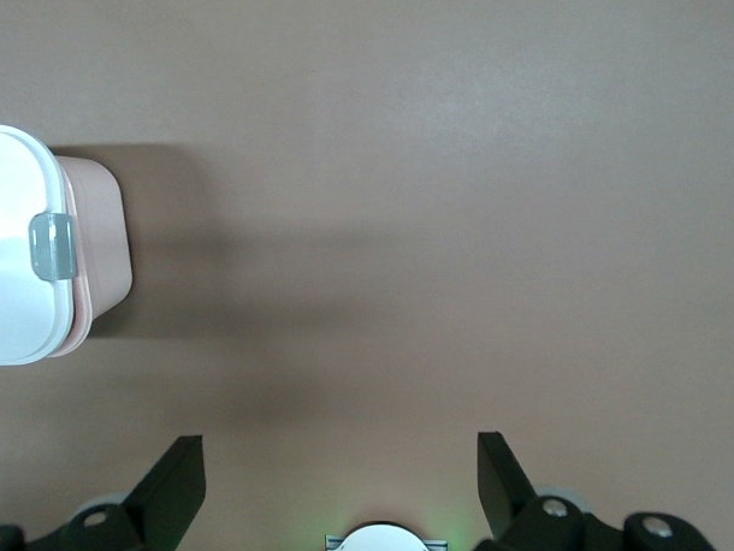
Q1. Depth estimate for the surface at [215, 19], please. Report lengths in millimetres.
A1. The camera is 555 millimetres from the surface at [215, 19].

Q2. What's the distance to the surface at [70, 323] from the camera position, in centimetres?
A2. It's roughly 49.1 centimetres from the lens.

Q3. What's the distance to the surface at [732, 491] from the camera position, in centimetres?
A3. 64.6 centimetres from the camera.

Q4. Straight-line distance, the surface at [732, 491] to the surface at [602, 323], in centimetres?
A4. ~31.9 centimetres

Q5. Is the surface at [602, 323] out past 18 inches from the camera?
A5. Yes.

